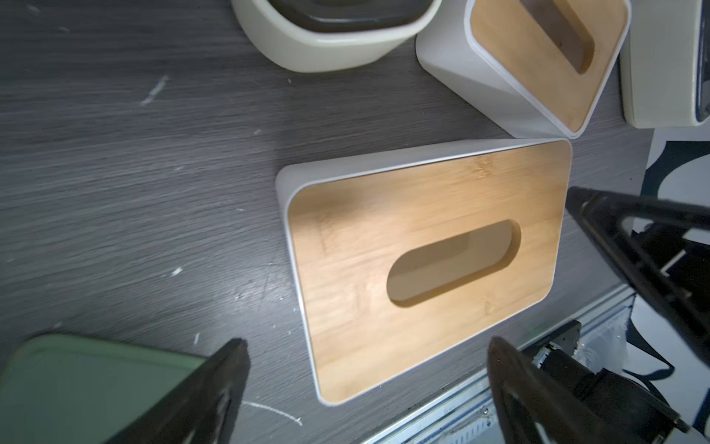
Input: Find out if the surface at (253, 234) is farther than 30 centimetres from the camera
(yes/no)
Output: no
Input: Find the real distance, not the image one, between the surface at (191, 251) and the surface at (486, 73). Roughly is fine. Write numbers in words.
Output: twenty-six centimetres
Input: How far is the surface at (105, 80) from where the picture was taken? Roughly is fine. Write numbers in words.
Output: fourteen centimetres
